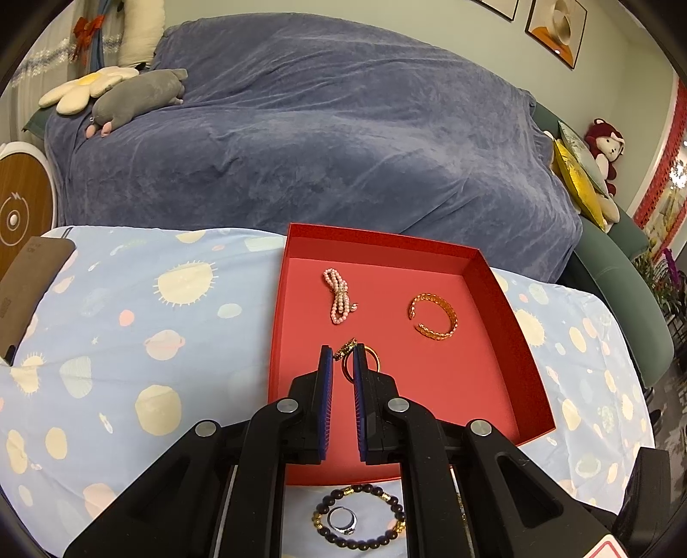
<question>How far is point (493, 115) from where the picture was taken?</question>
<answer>952 mm</answer>
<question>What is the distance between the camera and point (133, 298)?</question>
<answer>217 mm</answer>
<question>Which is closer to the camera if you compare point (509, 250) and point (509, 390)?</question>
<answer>point (509, 390)</answer>
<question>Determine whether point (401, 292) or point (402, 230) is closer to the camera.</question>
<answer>point (401, 292)</answer>
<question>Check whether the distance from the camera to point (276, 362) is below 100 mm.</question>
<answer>no</answer>
